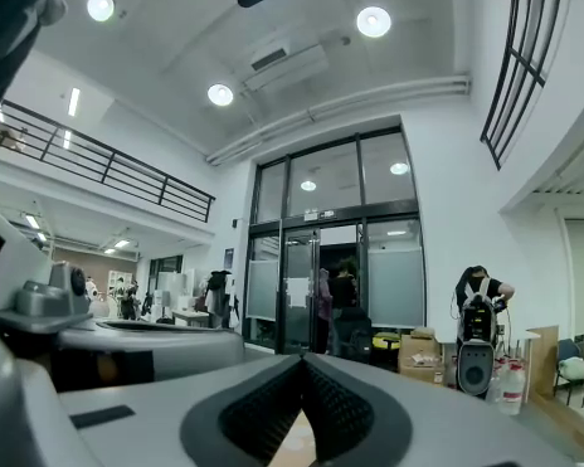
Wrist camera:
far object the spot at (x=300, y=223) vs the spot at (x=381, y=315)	the spot at (x=300, y=223)
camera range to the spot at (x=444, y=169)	2.3 meters
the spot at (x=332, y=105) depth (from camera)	3.3 meters
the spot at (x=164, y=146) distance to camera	3.9 meters
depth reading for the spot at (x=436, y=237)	2.2 meters
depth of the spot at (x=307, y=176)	3.9 meters
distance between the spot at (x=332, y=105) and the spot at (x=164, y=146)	3.7 meters
